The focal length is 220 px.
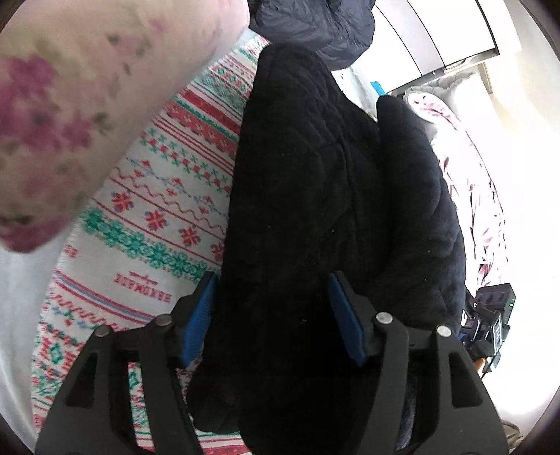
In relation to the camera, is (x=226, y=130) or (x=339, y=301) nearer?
(x=339, y=301)

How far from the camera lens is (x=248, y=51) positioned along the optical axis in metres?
0.271

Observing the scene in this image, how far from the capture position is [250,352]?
102 millimetres

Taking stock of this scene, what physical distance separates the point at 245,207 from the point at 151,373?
9.6cm

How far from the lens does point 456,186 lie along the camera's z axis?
1.390ft

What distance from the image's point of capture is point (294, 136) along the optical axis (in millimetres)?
130

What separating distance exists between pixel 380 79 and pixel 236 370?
2.163 m

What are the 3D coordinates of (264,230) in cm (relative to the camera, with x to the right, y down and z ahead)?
(-0.9, 0.1, 12.2)

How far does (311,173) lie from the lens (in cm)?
12.9

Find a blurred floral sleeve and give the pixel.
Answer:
(66, 102)

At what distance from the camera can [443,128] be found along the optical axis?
400 millimetres

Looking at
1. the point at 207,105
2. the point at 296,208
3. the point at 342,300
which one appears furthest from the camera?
the point at 207,105

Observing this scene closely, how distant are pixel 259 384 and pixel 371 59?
2.141 metres

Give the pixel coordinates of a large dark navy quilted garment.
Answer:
(317, 209)

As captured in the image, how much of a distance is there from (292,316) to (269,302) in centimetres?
1.5

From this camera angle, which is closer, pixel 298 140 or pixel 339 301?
pixel 339 301

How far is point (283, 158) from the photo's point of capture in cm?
12.7

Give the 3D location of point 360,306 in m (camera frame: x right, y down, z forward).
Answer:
(0.035, 0.034, 0.087)

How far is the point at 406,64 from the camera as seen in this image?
1.290 metres
